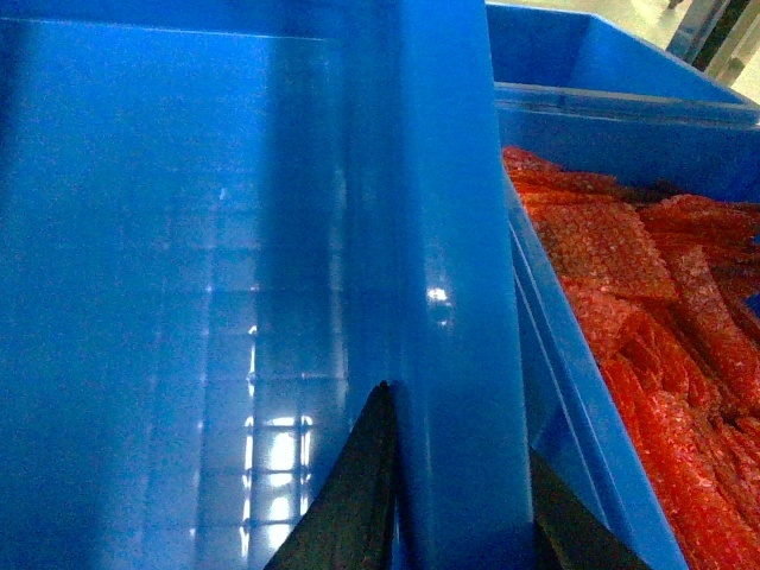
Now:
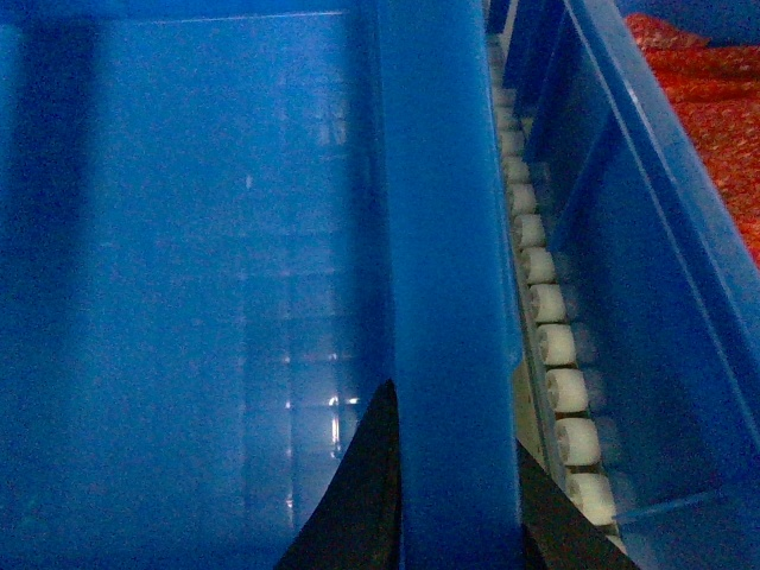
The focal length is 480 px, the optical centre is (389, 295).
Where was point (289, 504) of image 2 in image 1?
[252, 456]
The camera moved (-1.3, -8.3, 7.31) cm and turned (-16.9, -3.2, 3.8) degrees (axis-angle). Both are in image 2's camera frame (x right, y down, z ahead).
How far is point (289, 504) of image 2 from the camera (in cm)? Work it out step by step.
In image 1: (252, 456)
Lens distortion: small
With the camera's turn undone = (252, 456) rotated by (16.9, 3.2, -3.8) degrees = (293, 315)
Disparity in y = 315 − 504 = -189 px
Pixels from centre = 315 − 295 = 20 px
Depth = (focal length × move down − pixels from centre × move ahead) ÷ disparity = (480 × (-8.3) − 20 × 7.31) ÷ (-189) = (-3984 − 146.2) ÷ (-189) = -4130.2 ÷ (-189) = 21.9 cm
